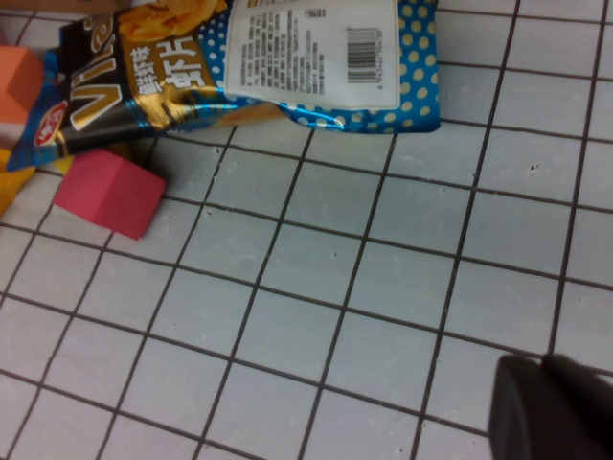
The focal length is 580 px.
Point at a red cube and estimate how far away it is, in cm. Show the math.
Pixel: (108, 191)
Endpoints: (95, 224), (125, 159)
Apparent size = sqrt((125 - 95)^2 + (224 - 159)^2) = 72 px
True size ≈ 3.5 cm
Distance from the camera = focal length * true size / apparent size = 580 * 3.5 / 72 = 28.2 cm
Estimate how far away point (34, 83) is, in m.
0.363
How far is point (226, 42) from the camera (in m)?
0.298
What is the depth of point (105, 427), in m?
0.283
